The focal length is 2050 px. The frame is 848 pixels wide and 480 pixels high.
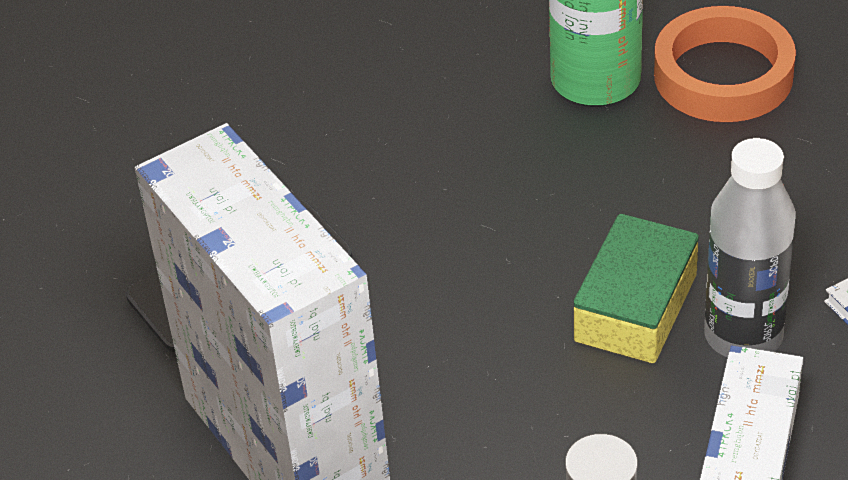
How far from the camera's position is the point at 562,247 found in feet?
4.546

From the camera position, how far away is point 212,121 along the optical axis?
1496mm

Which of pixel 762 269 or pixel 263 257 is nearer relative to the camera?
pixel 263 257

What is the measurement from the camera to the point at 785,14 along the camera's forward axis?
154.2 centimetres

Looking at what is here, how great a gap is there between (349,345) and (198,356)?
0.146 metres

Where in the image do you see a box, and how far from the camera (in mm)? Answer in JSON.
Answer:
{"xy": [264, 316], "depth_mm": 1077}

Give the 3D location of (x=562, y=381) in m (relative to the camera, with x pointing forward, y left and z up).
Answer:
(1.303, -0.088, -0.090)

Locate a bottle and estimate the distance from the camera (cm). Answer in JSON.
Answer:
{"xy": [750, 252], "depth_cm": 123.5}

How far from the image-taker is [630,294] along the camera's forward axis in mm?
1299

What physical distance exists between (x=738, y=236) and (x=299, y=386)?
0.292m

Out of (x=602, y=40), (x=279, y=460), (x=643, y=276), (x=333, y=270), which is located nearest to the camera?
(x=333, y=270)

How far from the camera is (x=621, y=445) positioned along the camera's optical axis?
870 millimetres

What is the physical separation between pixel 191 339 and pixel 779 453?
1.167 feet

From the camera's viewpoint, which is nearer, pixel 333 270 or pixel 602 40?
pixel 333 270

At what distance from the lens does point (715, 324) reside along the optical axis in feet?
4.255

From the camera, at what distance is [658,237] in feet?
4.372

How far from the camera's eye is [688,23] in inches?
59.22

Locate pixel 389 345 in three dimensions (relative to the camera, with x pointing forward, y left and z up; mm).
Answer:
(1333, 22, -69)

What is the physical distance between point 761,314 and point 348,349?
294mm
